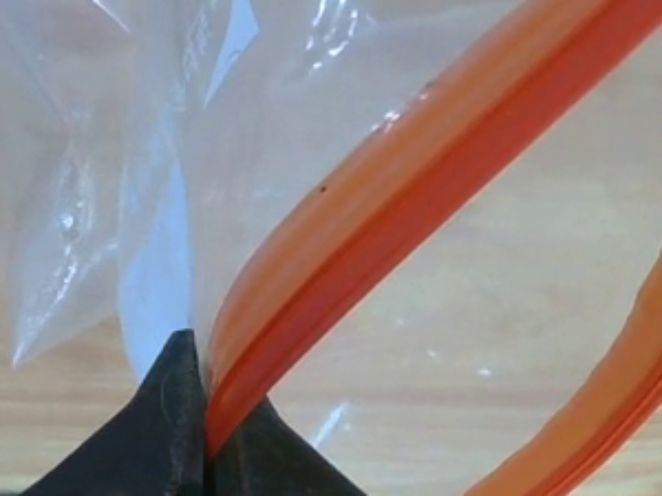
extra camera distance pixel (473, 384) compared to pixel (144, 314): 2.3 in
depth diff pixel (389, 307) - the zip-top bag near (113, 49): 2.8 in
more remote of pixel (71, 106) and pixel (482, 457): pixel (482, 457)
